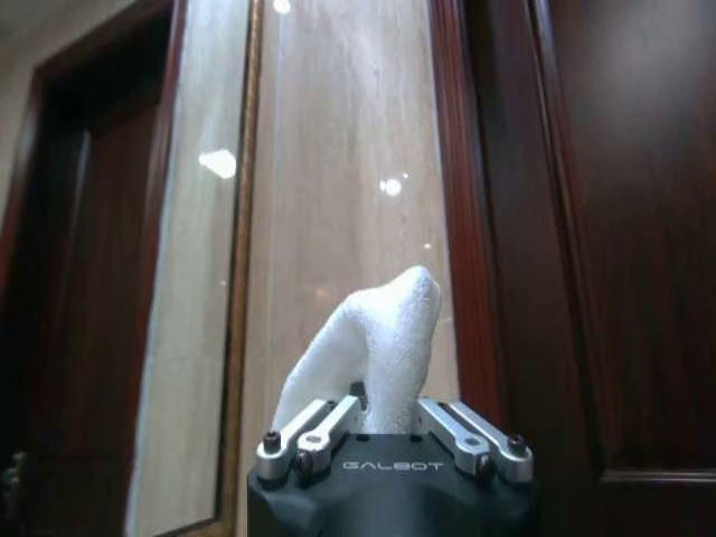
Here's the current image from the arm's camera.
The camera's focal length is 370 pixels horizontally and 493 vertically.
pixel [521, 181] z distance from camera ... 73.9 centimeters
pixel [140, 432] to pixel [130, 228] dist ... 57.9 centimeters
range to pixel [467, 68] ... 73.1 centimeters
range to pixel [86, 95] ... 145.3 centimeters
